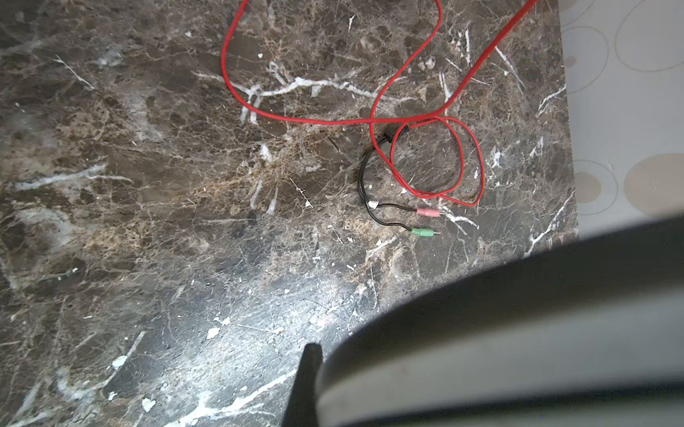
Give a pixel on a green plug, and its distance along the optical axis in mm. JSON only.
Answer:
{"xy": [421, 232], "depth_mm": 331}

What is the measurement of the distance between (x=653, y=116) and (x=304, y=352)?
0.649 meters

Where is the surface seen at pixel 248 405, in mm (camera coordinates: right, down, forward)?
(-84, 160, 248)

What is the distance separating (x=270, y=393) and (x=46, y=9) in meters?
0.317

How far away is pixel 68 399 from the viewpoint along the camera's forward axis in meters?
0.185

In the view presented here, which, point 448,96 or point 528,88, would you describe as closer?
point 448,96

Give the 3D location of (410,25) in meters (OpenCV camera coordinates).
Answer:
(0.075, -0.197, 0.304)

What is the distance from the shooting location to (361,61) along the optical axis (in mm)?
277

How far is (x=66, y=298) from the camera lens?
180 millimetres

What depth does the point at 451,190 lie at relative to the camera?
35.3 centimetres

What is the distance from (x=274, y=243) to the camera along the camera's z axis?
247mm

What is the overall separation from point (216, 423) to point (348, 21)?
36.4cm

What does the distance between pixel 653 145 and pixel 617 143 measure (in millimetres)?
43

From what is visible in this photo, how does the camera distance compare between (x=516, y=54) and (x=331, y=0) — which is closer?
(x=331, y=0)

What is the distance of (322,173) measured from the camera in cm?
26.5

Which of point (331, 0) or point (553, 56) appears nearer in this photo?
point (331, 0)

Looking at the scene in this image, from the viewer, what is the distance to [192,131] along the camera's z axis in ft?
0.682

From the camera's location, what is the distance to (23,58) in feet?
0.522
